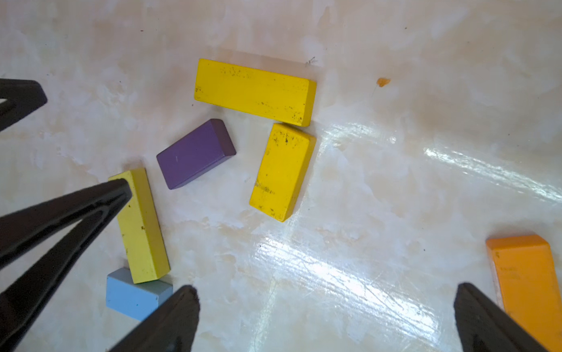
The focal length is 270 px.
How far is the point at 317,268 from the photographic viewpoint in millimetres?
208

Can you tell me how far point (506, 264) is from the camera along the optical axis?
0.463 feet

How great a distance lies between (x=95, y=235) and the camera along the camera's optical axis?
0.426ft

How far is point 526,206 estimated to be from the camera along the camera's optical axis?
0.477 feet

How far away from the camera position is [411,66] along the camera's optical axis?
0.529 ft

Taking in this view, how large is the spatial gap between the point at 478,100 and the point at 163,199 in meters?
0.258

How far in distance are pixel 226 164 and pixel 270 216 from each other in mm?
54

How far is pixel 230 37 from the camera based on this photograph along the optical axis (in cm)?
21.3

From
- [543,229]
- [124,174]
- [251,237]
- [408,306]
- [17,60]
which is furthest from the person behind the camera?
[17,60]

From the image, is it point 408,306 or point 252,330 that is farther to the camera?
point 252,330

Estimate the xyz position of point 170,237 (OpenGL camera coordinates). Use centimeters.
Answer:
(-9.5, -4.8, -26.4)

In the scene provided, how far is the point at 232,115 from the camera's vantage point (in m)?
0.221

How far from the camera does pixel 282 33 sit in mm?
195

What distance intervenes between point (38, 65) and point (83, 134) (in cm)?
8.8

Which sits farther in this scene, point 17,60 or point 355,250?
point 17,60

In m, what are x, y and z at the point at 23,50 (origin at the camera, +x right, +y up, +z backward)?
(-0.262, 0.124, -0.314)

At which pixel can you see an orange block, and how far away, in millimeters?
(529,289), 138 millimeters

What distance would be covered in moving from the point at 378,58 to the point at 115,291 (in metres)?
0.291
